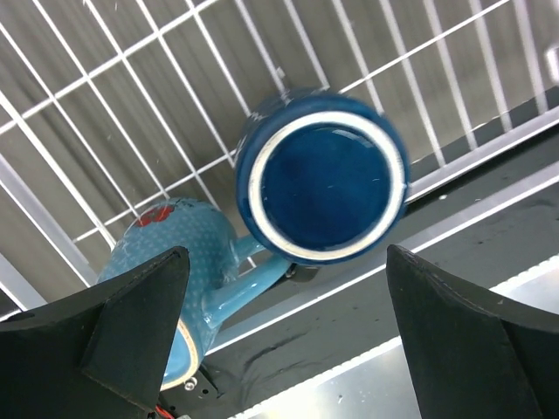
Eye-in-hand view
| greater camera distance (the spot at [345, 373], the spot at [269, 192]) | spot at [345, 373] |
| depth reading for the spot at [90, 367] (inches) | 3.0 |
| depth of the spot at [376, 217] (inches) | 6.3 |
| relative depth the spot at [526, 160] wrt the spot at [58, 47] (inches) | 2.2 |
